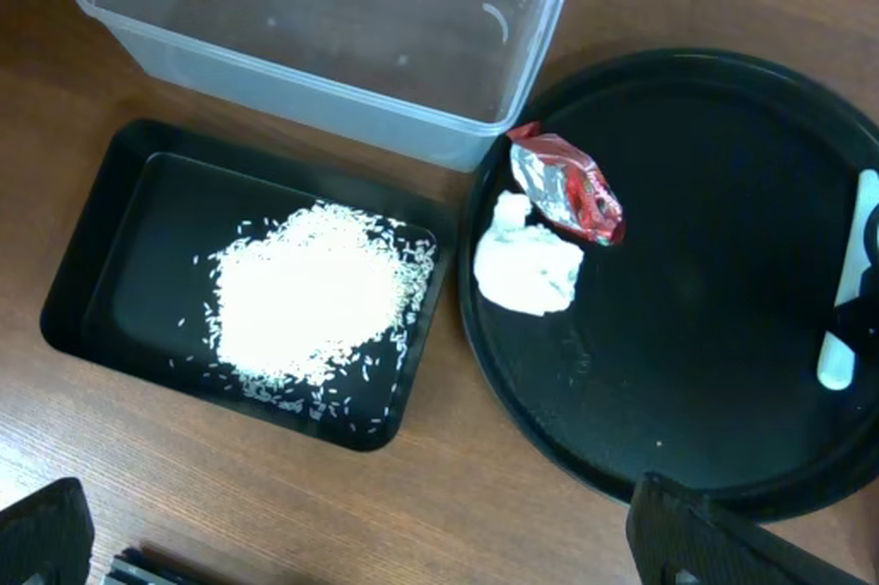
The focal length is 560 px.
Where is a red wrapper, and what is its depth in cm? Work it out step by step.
Pixel: (558, 173)
Opposite edges: (542, 209), (591, 160)
Span in the image = √((591 - 542)² + (209 - 160)²) = 69 px
Physical span ≈ 5.0 cm
Depth = focal length · physical span / span in the image = 560 · 5.0 / 69 = 40.6 cm
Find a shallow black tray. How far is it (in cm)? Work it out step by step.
Pixel: (185, 185)
Opposite edges: (80, 223), (425, 335)
Span in the image = √((425 - 80)² + (335 - 223)²) = 363 px
Physical span ≈ 27.2 cm
Depth = focal length · physical span / span in the image = 560 · 27.2 / 363 = 42.0 cm
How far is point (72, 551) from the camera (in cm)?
8.9
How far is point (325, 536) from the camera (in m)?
0.401
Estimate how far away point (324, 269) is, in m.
0.435
